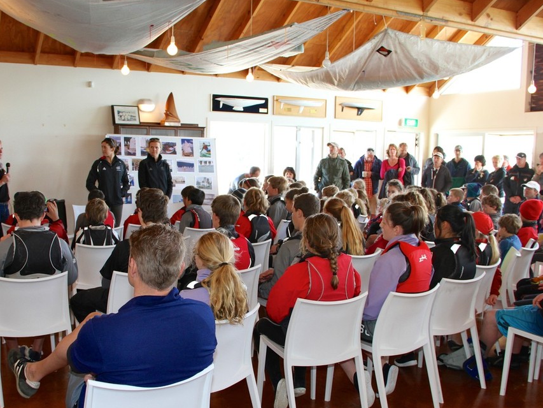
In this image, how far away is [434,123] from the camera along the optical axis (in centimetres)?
1265

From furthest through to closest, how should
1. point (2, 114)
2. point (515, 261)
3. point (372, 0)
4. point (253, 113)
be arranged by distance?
point (253, 113), point (2, 114), point (372, 0), point (515, 261)

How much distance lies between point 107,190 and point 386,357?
4.92m

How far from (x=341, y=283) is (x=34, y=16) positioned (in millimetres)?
3691

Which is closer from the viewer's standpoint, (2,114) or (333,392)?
(333,392)

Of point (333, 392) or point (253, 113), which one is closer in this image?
point (333, 392)

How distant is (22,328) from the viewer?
2927mm

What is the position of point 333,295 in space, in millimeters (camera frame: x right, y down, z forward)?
(343, 507, 2770)

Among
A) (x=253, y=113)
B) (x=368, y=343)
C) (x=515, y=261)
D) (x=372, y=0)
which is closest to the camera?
(x=368, y=343)

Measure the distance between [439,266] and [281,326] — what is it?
123 centimetres

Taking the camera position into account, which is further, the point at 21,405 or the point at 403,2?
the point at 403,2

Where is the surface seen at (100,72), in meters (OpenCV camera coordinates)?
(-3.11, -2.39, 9.17)

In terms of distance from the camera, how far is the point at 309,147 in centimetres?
1150

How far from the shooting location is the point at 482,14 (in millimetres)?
6921

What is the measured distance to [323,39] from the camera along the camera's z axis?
33.8 ft

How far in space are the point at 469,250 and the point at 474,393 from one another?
37.2 inches

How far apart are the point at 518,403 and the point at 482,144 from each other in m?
9.45

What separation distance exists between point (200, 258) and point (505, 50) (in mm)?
5183

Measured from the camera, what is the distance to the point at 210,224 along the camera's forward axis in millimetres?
4720

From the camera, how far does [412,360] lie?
3754 millimetres

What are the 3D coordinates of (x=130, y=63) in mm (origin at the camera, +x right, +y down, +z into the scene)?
(-2626, -2619, 9378)

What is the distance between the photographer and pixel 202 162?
30.3ft

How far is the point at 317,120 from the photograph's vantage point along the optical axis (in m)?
11.4
